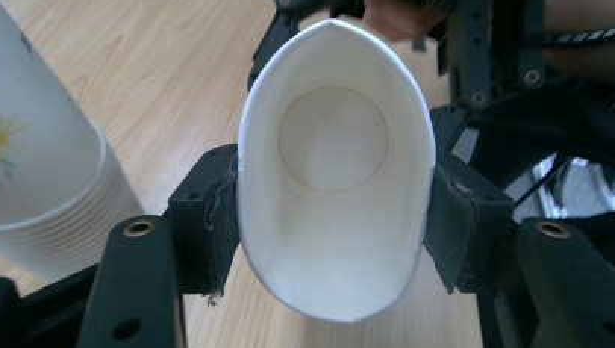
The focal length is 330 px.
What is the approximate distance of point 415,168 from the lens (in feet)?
0.321

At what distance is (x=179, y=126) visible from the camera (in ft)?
0.990

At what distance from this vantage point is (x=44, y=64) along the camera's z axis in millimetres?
126

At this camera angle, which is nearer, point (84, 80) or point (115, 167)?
point (115, 167)

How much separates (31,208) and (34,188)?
11 mm

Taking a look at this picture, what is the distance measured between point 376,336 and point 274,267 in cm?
16.5

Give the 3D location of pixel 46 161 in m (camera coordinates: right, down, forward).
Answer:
(-0.104, -0.005, 0.129)

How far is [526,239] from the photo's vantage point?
0.066 m

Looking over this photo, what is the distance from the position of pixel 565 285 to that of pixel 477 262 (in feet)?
0.074

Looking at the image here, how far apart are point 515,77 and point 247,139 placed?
0.403 ft

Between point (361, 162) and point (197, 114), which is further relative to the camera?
point (197, 114)

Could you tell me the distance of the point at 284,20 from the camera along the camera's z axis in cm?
14.6

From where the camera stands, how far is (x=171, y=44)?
36.2 cm

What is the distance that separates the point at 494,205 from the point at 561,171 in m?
1.190

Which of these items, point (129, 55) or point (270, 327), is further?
point (129, 55)

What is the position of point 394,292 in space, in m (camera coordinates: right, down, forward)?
(0.025, 0.034, 0.093)

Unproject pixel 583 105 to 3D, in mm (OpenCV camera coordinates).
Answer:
(318, -79, 377)

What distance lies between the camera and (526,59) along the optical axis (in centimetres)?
14.0

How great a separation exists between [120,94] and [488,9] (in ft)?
1.009

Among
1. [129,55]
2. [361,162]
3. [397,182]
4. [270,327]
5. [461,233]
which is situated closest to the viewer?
[461,233]

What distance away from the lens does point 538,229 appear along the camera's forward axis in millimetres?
68

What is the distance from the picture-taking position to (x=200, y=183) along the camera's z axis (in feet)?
0.264

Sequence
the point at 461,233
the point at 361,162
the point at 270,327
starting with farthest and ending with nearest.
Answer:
the point at 270,327 > the point at 361,162 > the point at 461,233
